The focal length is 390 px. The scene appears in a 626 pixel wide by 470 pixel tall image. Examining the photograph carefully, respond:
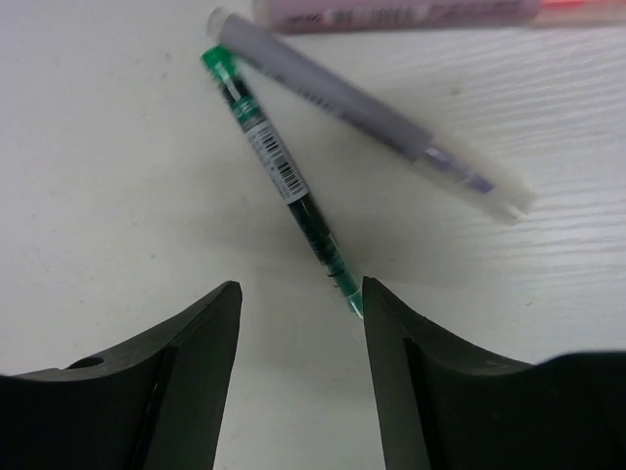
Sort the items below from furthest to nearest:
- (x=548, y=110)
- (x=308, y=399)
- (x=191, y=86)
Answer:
(x=308, y=399), (x=191, y=86), (x=548, y=110)

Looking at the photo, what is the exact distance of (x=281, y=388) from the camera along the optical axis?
0.202 metres

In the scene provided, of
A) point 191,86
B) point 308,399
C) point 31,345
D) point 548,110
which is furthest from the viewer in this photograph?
point 31,345

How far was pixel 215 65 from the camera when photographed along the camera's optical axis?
132mm

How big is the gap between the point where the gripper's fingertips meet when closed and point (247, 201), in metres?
0.042

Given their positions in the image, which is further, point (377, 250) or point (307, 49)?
point (377, 250)

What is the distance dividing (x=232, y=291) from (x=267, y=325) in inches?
2.41

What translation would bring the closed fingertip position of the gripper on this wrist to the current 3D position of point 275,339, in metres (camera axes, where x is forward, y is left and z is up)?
(0.039, 0.014, -0.030)

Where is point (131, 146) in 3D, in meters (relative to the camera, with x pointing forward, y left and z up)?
(0.161, 0.077, 0.038)

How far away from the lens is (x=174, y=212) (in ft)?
0.560

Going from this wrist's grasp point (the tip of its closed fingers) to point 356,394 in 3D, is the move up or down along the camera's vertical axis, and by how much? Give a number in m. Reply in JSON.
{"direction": "down", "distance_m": 0.058}

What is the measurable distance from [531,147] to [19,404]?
140 mm

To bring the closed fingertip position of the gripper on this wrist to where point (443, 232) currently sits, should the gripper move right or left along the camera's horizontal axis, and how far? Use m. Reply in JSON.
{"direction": "right", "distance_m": 0.053}

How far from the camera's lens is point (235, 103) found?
0.446ft

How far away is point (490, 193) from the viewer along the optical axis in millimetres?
133

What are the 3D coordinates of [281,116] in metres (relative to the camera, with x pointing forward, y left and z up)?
(0.140, 0.012, 0.044)

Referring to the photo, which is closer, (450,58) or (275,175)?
(450,58)

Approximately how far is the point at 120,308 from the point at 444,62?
19.3 cm

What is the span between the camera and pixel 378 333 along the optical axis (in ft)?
0.350

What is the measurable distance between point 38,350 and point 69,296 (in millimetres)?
63

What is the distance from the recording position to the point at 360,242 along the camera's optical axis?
15.5 cm

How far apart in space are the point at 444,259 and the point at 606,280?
0.185ft

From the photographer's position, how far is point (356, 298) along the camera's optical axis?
16.4cm

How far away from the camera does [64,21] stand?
14.5 centimetres

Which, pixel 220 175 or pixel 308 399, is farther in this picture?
pixel 308 399

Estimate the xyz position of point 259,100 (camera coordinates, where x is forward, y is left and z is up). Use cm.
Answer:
(14.0, 2.0, 5.0)
